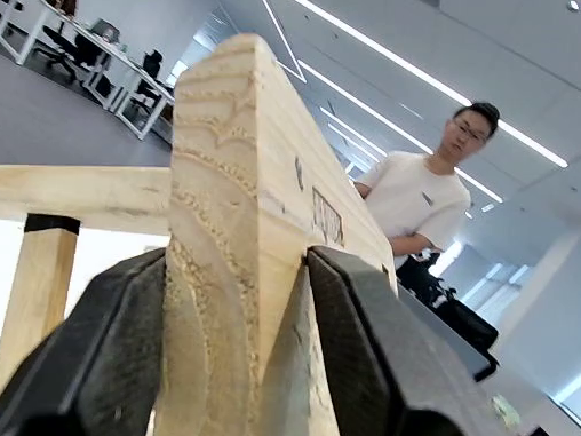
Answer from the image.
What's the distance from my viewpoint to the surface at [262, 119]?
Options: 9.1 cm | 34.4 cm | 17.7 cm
9.1 cm
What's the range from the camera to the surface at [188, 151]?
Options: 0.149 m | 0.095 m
0.095 m
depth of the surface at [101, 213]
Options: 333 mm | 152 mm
152 mm
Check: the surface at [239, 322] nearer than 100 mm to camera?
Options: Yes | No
Yes
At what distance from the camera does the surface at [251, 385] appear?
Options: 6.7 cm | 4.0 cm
6.7 cm
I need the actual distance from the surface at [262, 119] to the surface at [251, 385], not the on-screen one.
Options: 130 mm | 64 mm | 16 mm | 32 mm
64 mm
